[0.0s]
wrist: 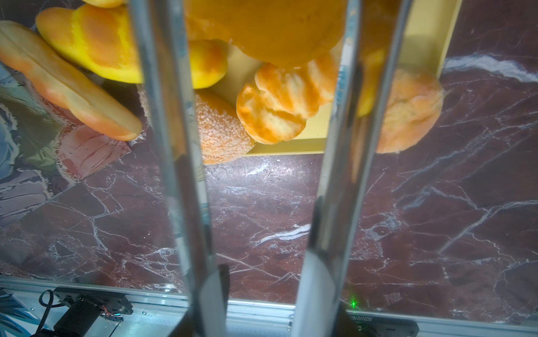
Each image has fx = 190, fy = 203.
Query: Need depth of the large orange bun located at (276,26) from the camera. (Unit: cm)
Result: 8.8 centimeters
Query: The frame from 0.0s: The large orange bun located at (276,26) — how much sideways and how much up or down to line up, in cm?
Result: right by 0.4 centimeters, up by 10.3 centimeters
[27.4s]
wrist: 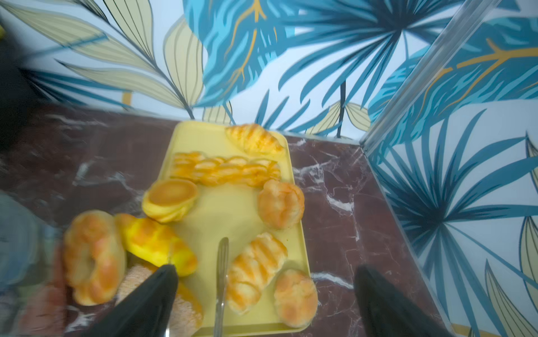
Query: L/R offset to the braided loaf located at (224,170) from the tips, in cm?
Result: left by 8.2 centimeters
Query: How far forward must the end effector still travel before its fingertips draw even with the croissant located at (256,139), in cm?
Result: 34.1 centimeters
